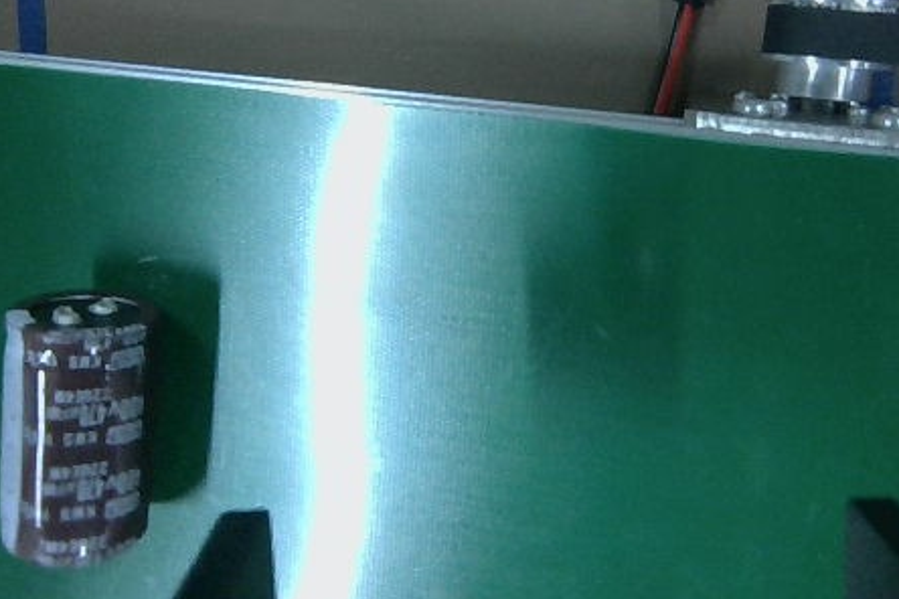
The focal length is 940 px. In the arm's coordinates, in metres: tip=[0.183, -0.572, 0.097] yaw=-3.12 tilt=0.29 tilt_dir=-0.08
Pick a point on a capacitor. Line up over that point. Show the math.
Capacitor: at (75, 480)
Where the gripper would land: (584, 461)
Gap right in the picture: about -0.104 m
Gap up in the picture: about -0.006 m
Picture right, in the arm's axes = (cos(yaw), sin(yaw)) = (cos(-3.12), sin(-3.12)) = (-1.000, -0.022)
Picture up, in the arm's axes = (-sin(yaw), cos(yaw)) = (0.022, -1.000)
Move = gap right * picture right + gap up * picture up = -0.104 * (-1.000, -0.022) + (-0.006) * (0.022, -1.000) = (0.104, 0.008) m
New position = tip + move = (0.183, -0.572) + (0.104, 0.008) = (0.287, -0.564) m
Distance to move = sqrt(0.104^2 + 0.008^2) = 0.104 m
Lined up before moving (within 0.02 m)? 0.104 >= 0.02, so no
